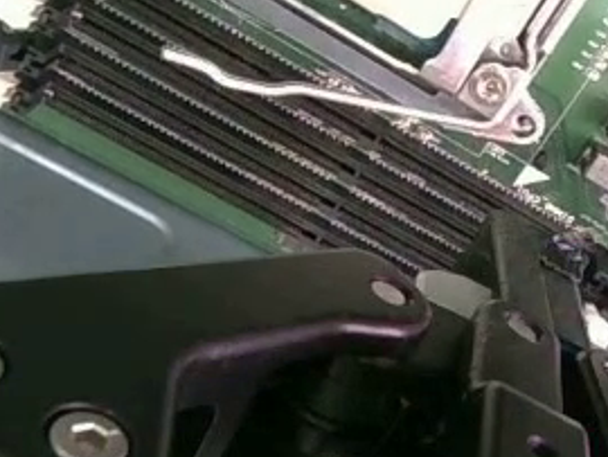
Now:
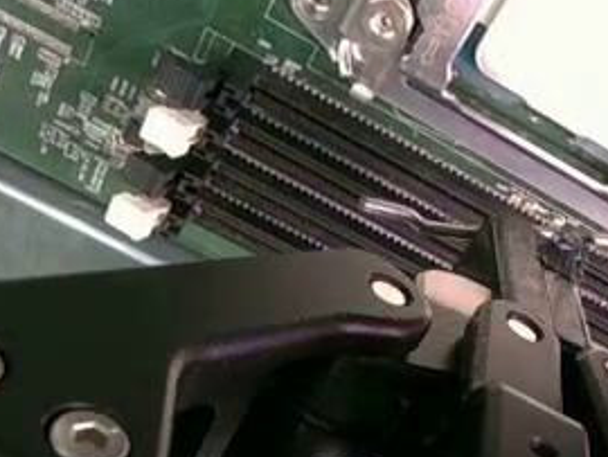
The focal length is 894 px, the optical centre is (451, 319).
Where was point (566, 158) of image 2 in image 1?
[371, 40]
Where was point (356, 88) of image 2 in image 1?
out of view
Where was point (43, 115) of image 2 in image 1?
out of view
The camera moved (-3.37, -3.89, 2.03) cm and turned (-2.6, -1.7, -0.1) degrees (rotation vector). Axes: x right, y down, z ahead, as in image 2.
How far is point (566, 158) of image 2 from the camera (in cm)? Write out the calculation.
Match in image 1: (371, 40)
Lens distortion: small
With the camera's turn undone = (371, 40) rotated by (2.6, 1.7, 0.1) degrees = (397, -5)
Shift in x = 397 - 566 = -169 px
Pixels from centre = 397 - 451 = -54 px
Depth = (focal length · move right - pixels from centre · move ahead) / shift = (894 · (-3.37) - (-54) · 2.03) / (-169) = (-3012.78 - (-109.62)) / (-169) = -2903.16 / (-169) = 17.2 cm
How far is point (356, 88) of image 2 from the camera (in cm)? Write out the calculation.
Match in image 1: out of view, so can't triangulate
Depth ≈ 16.6 cm
